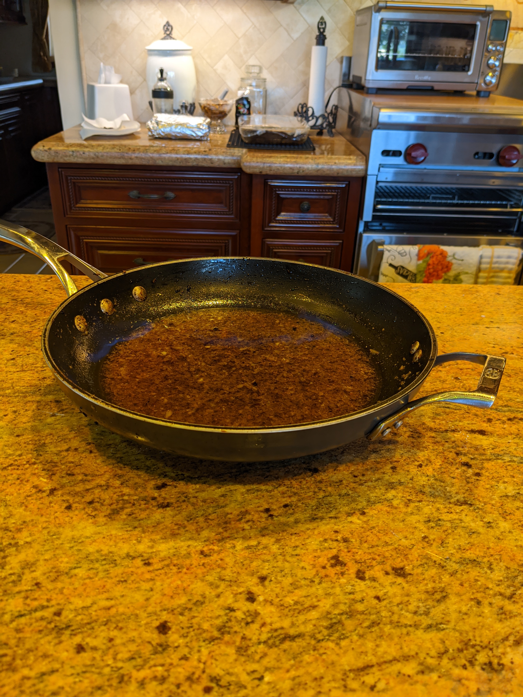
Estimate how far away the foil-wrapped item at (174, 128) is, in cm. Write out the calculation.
Endpoints: (146, 124), (210, 129)
Physical size ≈ 22.7 cm
Size in the image = √((210 - 146)² + (129 - 124)²) = 64 px
Focal length ≈ 540 px
Depth = focal length × physical size / size in the image = 540 × 22.7 / 64 = 191.5 cm
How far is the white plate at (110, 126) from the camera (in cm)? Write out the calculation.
Endpoints: (81, 126), (140, 126)
Physical size ≈ 20.4 cm
Size in the image = 140 - 81 = 59 px
Depth = focal length × physical size / size in the image = 540 × 20.4 / 59 = 186.7 cm
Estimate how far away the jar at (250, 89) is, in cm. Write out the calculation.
Endpoints: (252, 64), (251, 113)
Physical size ≈ 19.1 cm
Size in the image = √((252 - 251)² + (113 - 64)²) = 49 px
Depth = focal length × physical size / size in the image = 540 × 19.1 / 49 = 210.5 cm
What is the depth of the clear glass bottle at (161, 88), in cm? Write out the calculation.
Endpoints: (162, 68), (162, 113)
Physical size ≈ 16.5 cm
Size in the image = 113 - 68 = 45 px
Depth = focal length × physical size / size in the image = 540 × 16.5 / 45 = 198.0 cm
